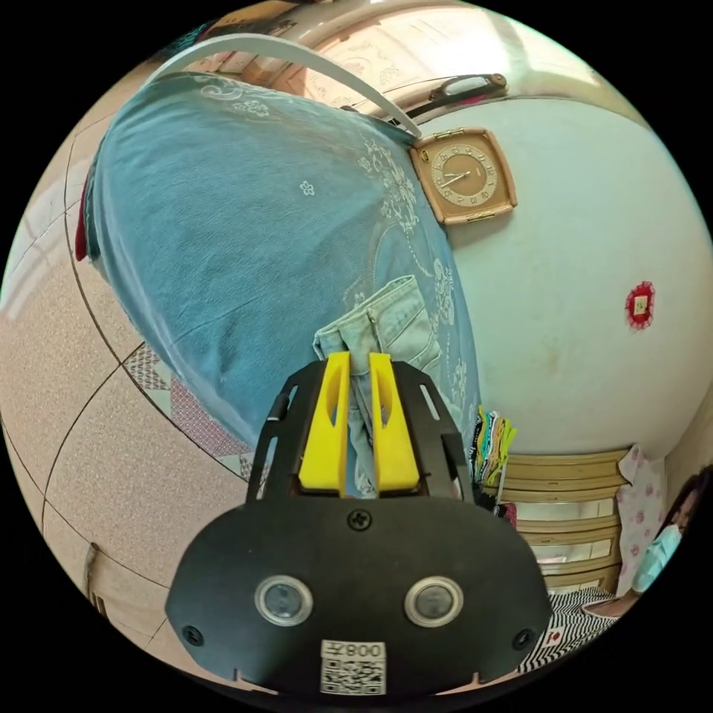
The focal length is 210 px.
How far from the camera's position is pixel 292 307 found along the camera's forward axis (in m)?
0.32

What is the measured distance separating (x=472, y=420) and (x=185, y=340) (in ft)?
6.71

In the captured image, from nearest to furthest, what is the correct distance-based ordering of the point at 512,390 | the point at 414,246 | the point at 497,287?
the point at 414,246 < the point at 497,287 < the point at 512,390

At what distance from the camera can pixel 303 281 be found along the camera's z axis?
0.33 m

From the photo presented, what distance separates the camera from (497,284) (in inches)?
54.13

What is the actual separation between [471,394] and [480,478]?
3.327ft

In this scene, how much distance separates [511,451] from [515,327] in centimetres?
214.1

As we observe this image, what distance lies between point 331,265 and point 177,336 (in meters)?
0.30

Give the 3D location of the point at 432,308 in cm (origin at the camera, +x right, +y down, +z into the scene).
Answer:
(33.5, -24.7, 89.8)

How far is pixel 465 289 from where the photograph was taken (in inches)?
60.97

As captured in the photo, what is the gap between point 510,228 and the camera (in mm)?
1056

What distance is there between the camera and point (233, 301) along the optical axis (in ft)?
0.80

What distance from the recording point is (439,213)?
1091 millimetres

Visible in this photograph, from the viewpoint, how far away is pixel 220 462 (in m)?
0.93

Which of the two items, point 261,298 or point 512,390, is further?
point 512,390

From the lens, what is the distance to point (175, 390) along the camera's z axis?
782mm

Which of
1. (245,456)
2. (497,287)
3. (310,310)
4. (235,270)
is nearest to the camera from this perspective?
(235,270)

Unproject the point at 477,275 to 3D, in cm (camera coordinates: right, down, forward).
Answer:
(94.6, -69.1, 142.1)

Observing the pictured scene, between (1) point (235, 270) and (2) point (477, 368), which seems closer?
(1) point (235, 270)

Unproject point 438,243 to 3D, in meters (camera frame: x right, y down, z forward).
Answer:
(0.480, -0.719, 1.086)

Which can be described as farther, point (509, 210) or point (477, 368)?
point (477, 368)

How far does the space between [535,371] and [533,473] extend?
1.76 metres

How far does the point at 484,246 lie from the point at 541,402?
5.862 ft
